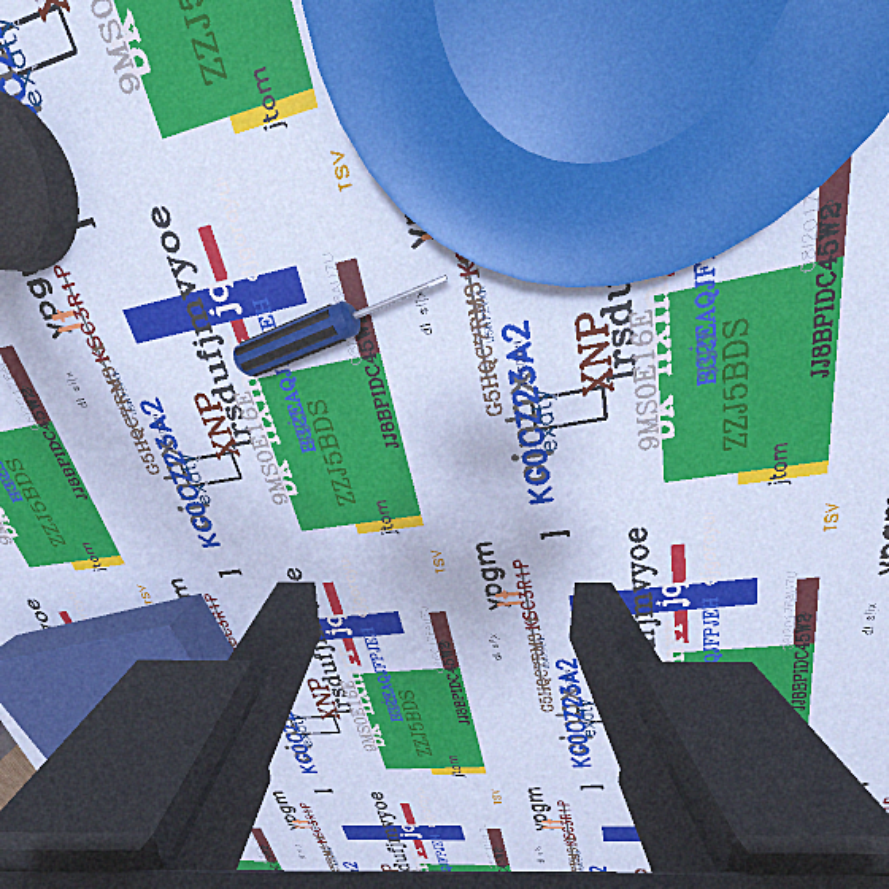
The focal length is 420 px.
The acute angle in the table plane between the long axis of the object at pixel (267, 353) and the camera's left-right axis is 21°.
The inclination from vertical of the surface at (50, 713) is 90°.
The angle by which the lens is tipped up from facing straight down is 20°.
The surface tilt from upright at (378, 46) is 78°.
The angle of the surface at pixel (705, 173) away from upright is 76°.
